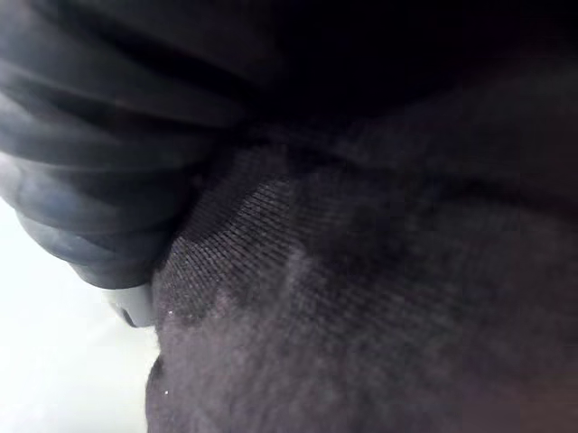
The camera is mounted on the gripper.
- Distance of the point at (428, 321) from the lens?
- 6.5 cm
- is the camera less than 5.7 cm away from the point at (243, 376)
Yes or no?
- no
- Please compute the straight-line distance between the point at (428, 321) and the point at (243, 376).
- 5.2 cm
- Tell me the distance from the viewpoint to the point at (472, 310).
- 6.1 cm
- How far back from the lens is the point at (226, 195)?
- 6.3 cm
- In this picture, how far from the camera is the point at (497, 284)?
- 6.9 cm
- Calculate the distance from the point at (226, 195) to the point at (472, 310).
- 6.1 cm
